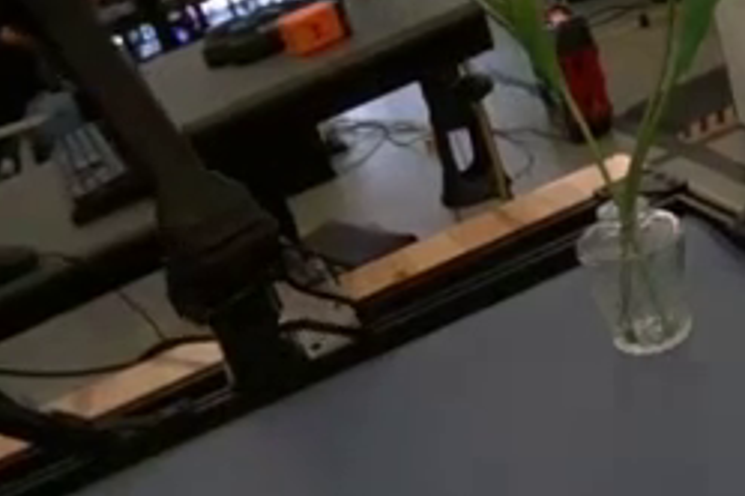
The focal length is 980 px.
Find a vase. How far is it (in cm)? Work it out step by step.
Location: (629, 258)
Opposite edges: (629, 223), (640, 354)
Span in the image = √((640 - 629)² + (354 - 223)²) = 131 px
Real span ≈ 8.9 cm
Distance from the camera = focal length · real span / span in the image = 980 · 8.9 / 131 = 66.6 cm
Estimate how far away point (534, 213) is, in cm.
87.8
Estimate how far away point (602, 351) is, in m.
0.677
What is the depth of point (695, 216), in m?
0.794
